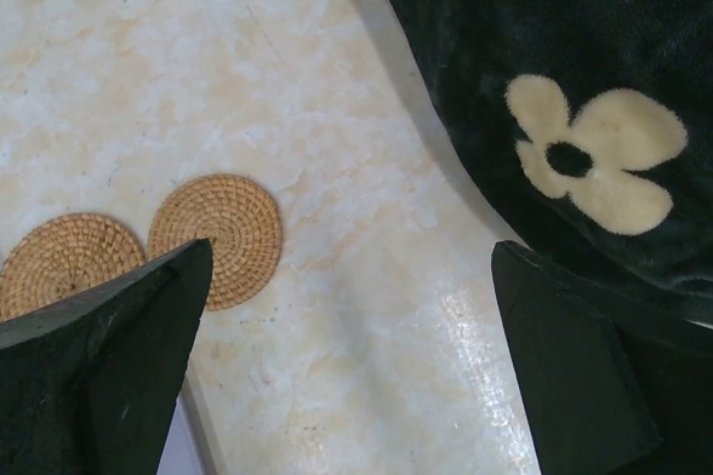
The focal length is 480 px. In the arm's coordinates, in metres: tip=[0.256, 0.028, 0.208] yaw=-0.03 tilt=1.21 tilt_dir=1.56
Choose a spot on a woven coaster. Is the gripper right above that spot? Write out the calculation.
Woven coaster: at (74, 253)
Going straight down, the gripper lands at: (363, 310)
Offset right in the picture ≈ -0.207 m
Offset up in the picture ≈ 0.037 m
Picture right, in the arm's axes = (cos(yaw), sin(yaw)) = (cos(-0.03), sin(-0.03)) = (1.000, -0.030)
Picture up, in the arm's axes = (-sin(yaw), cos(yaw)) = (0.030, 1.000)
Move = offset right · picture right + offset up · picture up = -0.207 · (1.000, -0.030) + 0.037 · (0.030, 1.000) = (-0.206, 0.043) m
Goal = tip + move = (0.256, 0.028) + (-0.206, 0.043) = (0.050, 0.071) m
Length of the move = √((-0.206)² + 0.043²) = 0.210 m
Lined up (within 0.02 m)? 0.210 ≥ 0.02, so no
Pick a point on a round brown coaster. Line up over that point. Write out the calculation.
Round brown coaster: at (230, 211)
Going straight down, the gripper lands at: (363, 310)
Offset right in the picture ≈ -0.097 m
Offset up in the picture ≈ 0.069 m
Picture right, in the arm's axes = (cos(yaw), sin(yaw)) = (cos(-0.03), sin(-0.03)) = (1.000, -0.030)
Picture up, in the arm's axes = (-sin(yaw), cos(yaw)) = (0.030, 1.000)
Move = offset right · picture right + offset up · picture up = -0.097 · (1.000, -0.030) + 0.069 · (0.030, 1.000) = (-0.095, 0.072) m
Goal = tip + move = (0.256, 0.028) + (-0.095, 0.072) = (0.161, 0.100) m
Length of the move = √((-0.095)² + 0.072²) = 0.119 m
Lined up already (within 0.02 m)? 0.119 ≥ 0.02, so no
